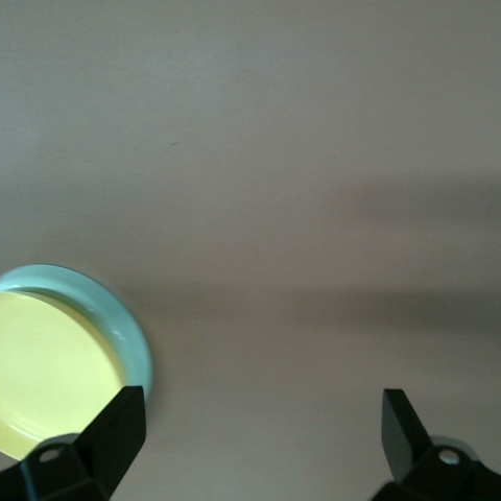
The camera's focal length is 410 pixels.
How far are the gripper fingertips from the yellow plate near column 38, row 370? Roughly is fine. Around 311 millimetres, I'd say.
